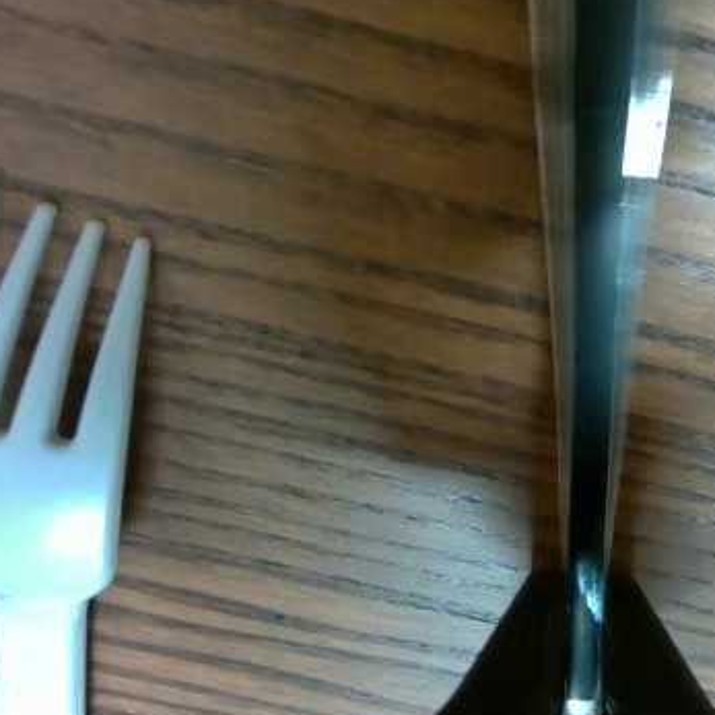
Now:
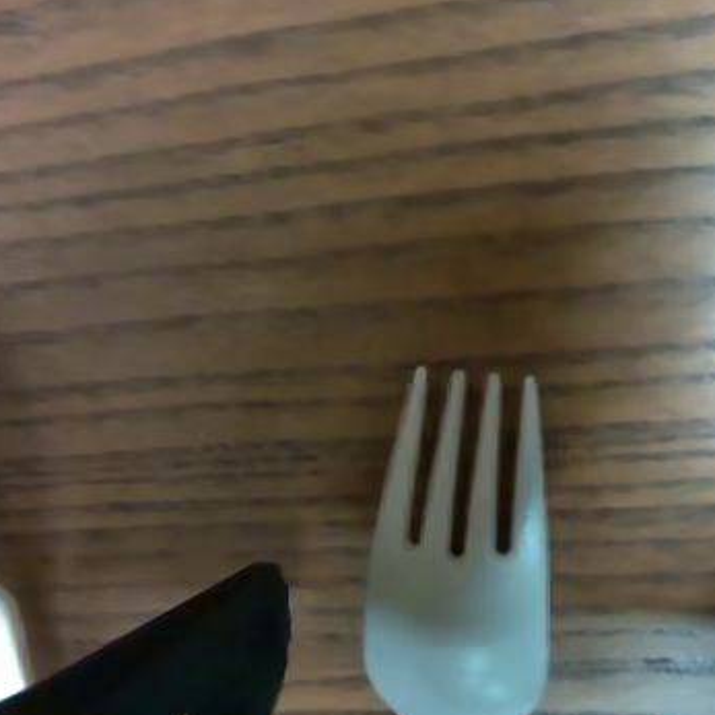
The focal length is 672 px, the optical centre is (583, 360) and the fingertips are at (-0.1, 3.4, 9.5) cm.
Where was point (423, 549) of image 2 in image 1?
out of view
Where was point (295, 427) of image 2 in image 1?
out of view
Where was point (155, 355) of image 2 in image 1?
out of view
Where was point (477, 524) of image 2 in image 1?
[32, 401]
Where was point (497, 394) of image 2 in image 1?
[91, 249]
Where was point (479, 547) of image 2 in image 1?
[29, 426]
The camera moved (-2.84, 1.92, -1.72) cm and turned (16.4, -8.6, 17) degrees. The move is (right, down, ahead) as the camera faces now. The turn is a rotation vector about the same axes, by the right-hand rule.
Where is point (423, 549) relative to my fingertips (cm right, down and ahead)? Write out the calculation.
Same point in image 1: out of view, so can't triangulate
Estimated depth ~ 9.3 cm
Right of the camera = (x - centre x) * depth / focal length = (423 - 583) * 9.3 / 672 = -2.2 cm
Down from the camera = (y - centre y) * depth / focal length = (549 - 360) * 9.3 / 672 = 2.6 cm
From the fingertips = (right, down, depth) - fingertips = (-2.2, 2.6, 9.3) - (-0.1, 3.4, 9.5) = (-2.1, -0.8, -0.2) cm
Is that point where the fingertips would close? maybe
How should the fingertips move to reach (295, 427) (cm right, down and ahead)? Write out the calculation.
Same point in image 1: out of view, so can't triangulate
Estimated depth ~ 10.0 cm
Right of the camera = (x - centre x) * depth / focal length = (295 - 583) * 10.0 / 672 = -4.3 cm
Down from the camera = (y - centre y) * depth / focal length = (427 - 360) * 10.0 / 672 = 1.0 cm
From the fingertips = (right, down, depth) - fingertips = (-4.3, 1.0, 10.0) - (-0.1, 3.4, 9.5) = (-4.2, -2.4, 0.5) cm
Is that point where the fingertips would close? no
